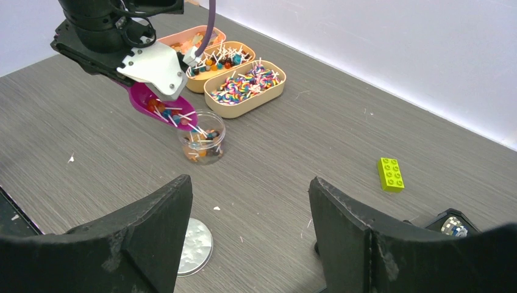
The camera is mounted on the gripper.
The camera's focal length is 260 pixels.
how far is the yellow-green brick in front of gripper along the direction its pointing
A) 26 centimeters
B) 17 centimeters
B

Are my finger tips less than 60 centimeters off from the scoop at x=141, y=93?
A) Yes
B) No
A

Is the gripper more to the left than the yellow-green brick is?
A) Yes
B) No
A

